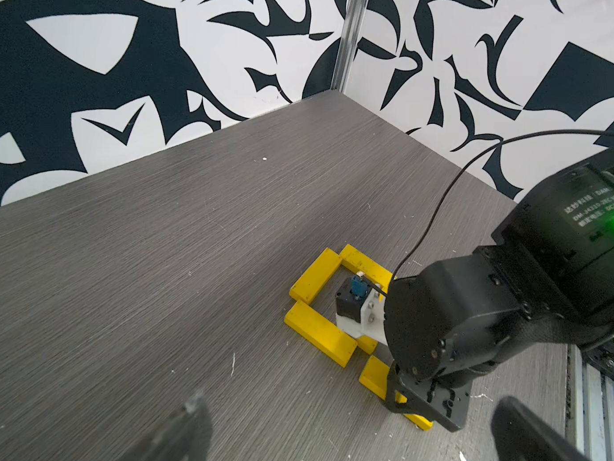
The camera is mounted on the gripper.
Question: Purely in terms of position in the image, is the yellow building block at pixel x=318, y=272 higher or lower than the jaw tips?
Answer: higher

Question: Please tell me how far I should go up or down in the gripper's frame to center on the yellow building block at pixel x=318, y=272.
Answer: 12.4 cm down

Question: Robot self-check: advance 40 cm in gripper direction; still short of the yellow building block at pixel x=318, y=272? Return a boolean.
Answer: false

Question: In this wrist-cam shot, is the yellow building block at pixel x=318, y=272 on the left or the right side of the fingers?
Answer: left

